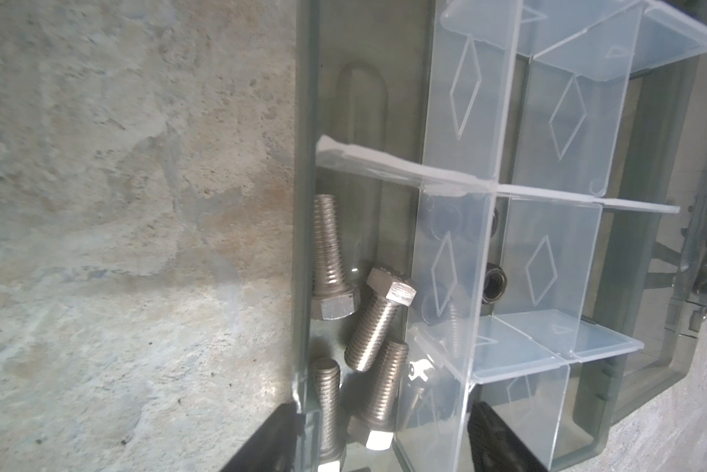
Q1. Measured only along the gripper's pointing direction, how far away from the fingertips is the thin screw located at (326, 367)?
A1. 3.9 cm

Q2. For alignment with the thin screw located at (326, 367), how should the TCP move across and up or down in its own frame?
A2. left by 2.9 cm and down by 2.2 cm

